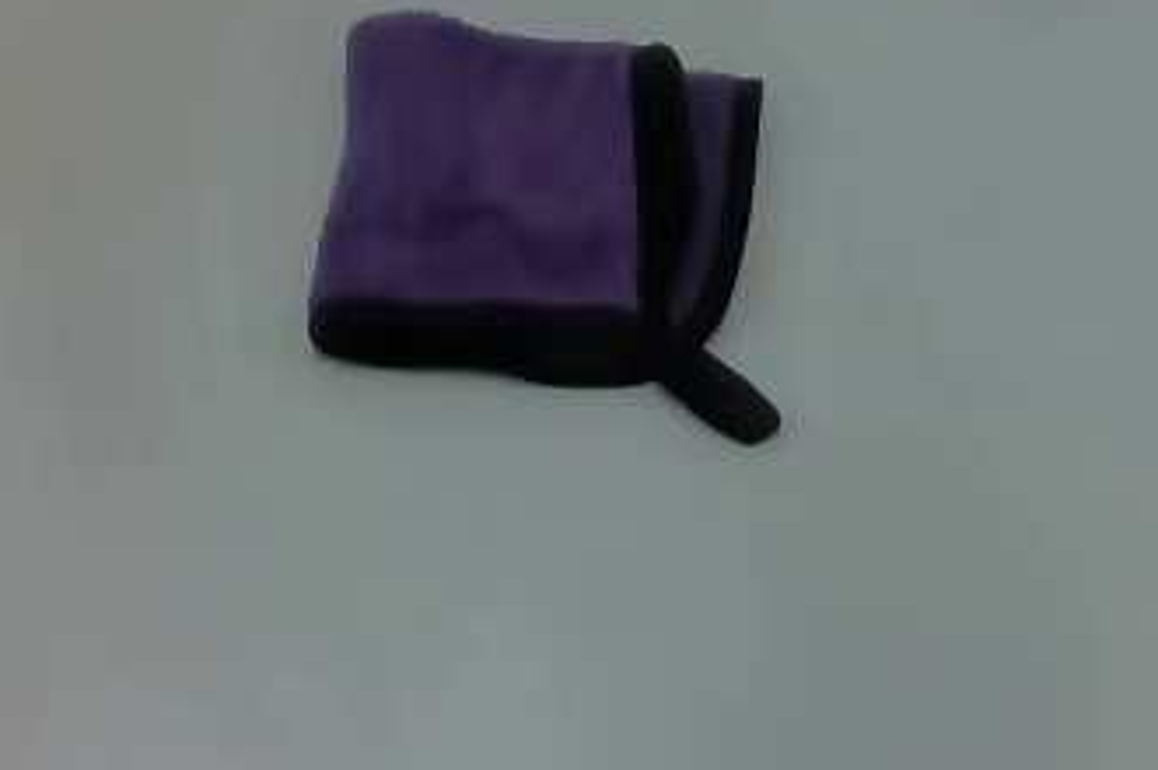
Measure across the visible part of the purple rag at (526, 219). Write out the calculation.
Real size: about 11.1 cm
Endpoints: (336, 192), (738, 250)
Size in the image = sqrt((738 - 336)^2 + (250 - 192)^2) = 406 px
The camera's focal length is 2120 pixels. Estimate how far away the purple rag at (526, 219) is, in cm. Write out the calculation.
Depth = focal length * real size / size in the image = 2120 * 11.1 / 406 = 58.0 cm
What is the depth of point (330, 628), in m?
0.528
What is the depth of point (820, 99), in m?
0.623
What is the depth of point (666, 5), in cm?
64.2
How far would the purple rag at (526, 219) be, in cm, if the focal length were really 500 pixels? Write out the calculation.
Depth = focal length * real size / size in the image = 500 * 11.1 / 406 = 13.7 cm
